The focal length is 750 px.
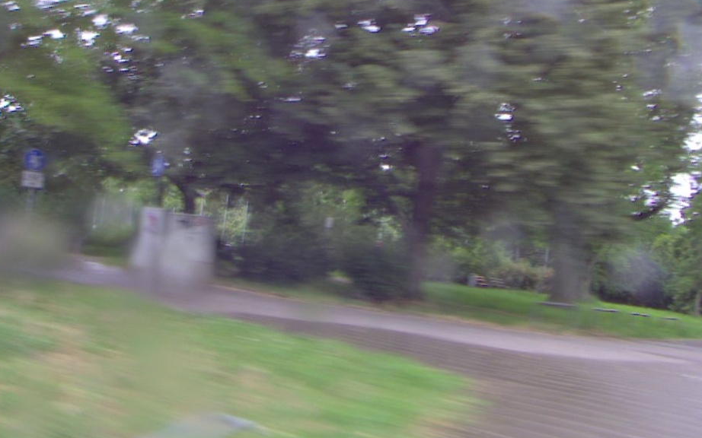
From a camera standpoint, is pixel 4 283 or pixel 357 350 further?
pixel 4 283

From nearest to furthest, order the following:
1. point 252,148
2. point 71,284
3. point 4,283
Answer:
point 4,283 → point 71,284 → point 252,148

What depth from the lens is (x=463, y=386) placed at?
724 centimetres

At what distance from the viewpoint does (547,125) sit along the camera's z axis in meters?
12.1

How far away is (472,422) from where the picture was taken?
6149 mm

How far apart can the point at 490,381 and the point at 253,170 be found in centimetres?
760

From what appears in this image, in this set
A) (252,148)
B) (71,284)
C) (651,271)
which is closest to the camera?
(71,284)

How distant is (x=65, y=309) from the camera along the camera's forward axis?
8.75m

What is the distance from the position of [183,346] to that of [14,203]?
696 inches

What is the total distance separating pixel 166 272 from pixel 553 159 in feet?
29.3

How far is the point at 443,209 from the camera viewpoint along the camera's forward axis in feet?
61.0

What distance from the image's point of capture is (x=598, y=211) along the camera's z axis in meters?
15.0

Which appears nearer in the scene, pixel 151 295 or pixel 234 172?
pixel 151 295

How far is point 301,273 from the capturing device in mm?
16571

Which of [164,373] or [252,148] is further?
[252,148]

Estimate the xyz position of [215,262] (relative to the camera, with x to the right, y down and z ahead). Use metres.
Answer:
(-3.40, 1.06, 18.47)

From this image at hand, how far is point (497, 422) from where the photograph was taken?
619 centimetres

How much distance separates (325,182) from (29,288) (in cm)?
601

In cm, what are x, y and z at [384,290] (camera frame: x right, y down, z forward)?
(66, 145, 1568)

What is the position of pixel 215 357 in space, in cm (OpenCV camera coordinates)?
(-135, 132, 729)

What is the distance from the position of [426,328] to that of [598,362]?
2.70 meters

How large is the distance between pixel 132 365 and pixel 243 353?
1.34 meters

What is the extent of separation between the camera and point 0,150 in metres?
27.8
